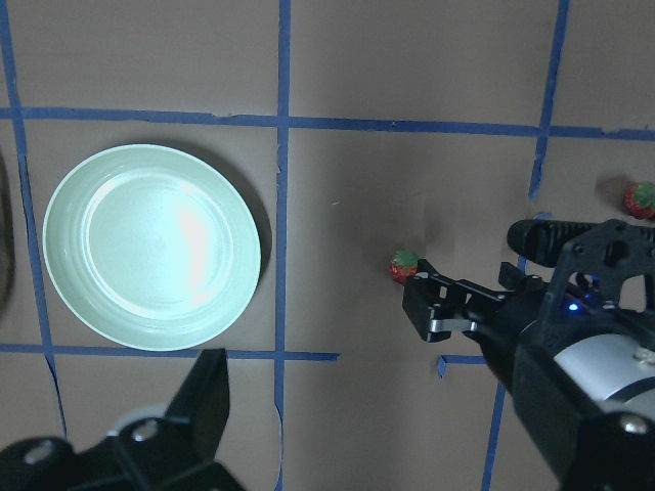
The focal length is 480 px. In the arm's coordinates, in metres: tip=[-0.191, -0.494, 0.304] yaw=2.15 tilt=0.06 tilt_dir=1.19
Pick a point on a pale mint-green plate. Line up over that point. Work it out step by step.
Pale mint-green plate: pixel (150, 240)
Going straight down, the gripper lands at: (343, 203)
Gap right in the picture ≈ -0.182 m
Gap up in the picture ≈ -0.032 m
Picture right, in the arm's axes = (cos(yaw), sin(yaw)) = (cos(2.15), sin(2.15)) = (-0.547, 0.837)
Picture up, in the arm's axes = (-sin(yaw), cos(yaw)) = (-0.837, -0.547)
Move = gap right × picture right + gap up × picture up = -0.182 × (-0.547, 0.837) + (-0.032) × (-0.837, -0.547) = (0.126, -0.135) m
Target = tip + move = (-0.191, -0.494) + (0.126, -0.135) = (-0.065, -0.629) m
Length of the move = √(0.126² + (-0.135)²) = 0.185 m
Lined up to begin with (within 0.02 m)? 0.185 ≥ 0.02, so no
